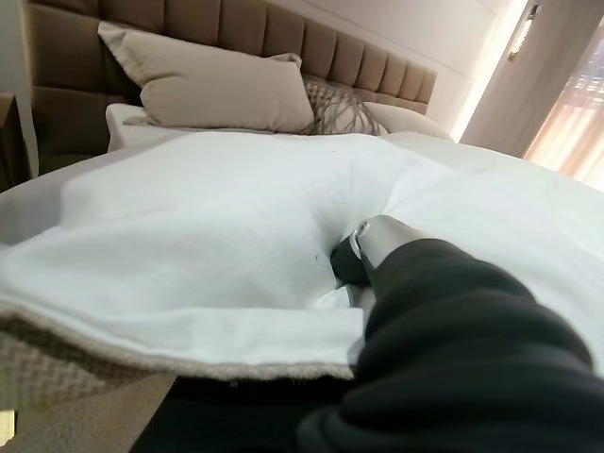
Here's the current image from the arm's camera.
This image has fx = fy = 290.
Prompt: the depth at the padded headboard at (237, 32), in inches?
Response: Somewhere near 45.6 inches.

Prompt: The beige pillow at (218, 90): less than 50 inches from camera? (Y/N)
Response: Y.

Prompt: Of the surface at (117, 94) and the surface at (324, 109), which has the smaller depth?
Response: The nearer one is the surface at (117, 94).

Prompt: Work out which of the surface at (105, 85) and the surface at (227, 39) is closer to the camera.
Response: The nearer one is the surface at (105, 85).

